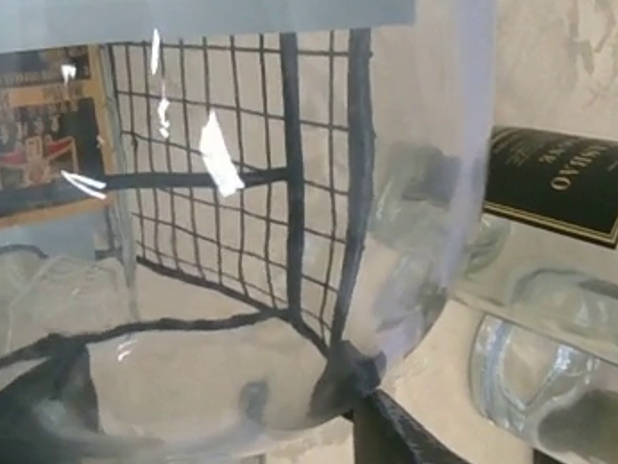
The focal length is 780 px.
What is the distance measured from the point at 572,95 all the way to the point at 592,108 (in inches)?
0.73

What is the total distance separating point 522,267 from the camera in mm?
305

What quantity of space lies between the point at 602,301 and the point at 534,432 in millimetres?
168

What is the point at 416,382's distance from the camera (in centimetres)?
38.7

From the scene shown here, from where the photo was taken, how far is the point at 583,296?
0.935ft

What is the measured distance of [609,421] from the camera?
39.4 cm

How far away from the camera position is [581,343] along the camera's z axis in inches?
11.72

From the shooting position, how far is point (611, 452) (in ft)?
1.26

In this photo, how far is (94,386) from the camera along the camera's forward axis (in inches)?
3.99

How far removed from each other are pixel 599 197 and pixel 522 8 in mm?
132

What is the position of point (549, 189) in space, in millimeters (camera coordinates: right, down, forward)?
(88, -15, 292)

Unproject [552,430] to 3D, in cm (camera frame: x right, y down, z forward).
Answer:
(12.9, 10.6, 41.4)

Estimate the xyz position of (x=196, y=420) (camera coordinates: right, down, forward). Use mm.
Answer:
(-16, 26, 106)

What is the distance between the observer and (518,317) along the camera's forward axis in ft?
1.07

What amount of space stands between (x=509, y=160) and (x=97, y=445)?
245mm

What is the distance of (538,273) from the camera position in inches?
11.78
